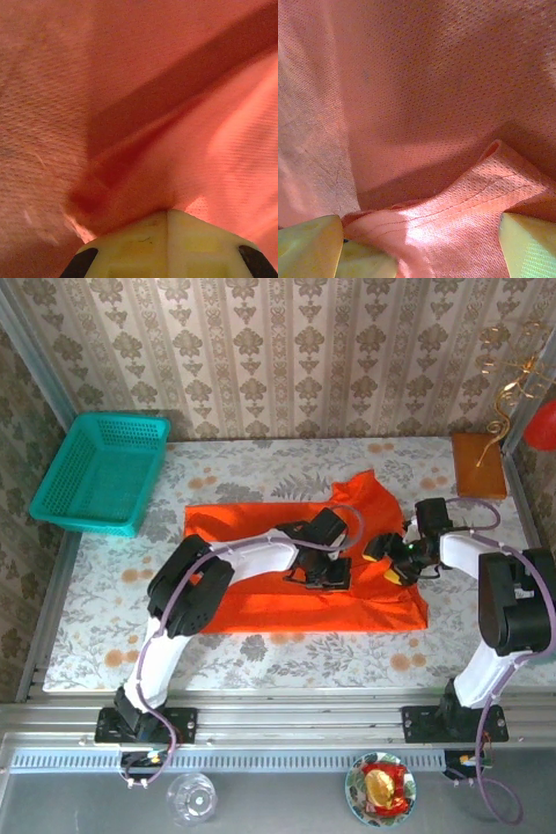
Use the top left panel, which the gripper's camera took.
The separation between the fingertips and the t-shirt at x=150, y=87 measures 0.055 metres.
